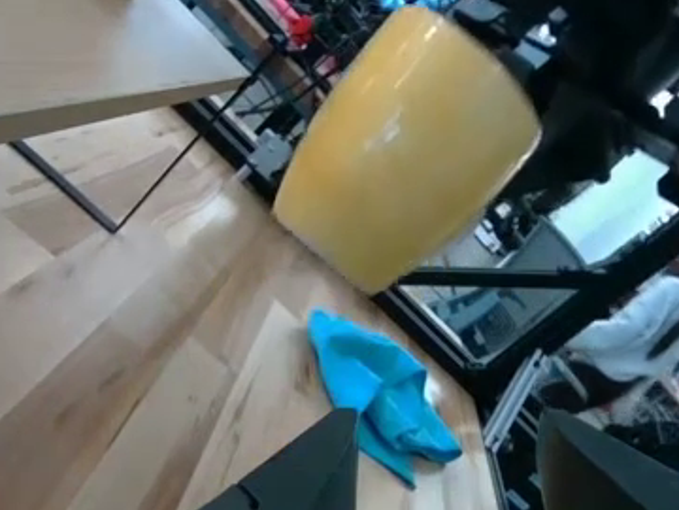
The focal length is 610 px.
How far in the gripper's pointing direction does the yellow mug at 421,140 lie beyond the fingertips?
That'd be 15.2cm.
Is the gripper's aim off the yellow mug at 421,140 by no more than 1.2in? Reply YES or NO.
NO
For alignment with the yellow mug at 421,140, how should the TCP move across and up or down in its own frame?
It's 0.3cm left and 4.5cm up.
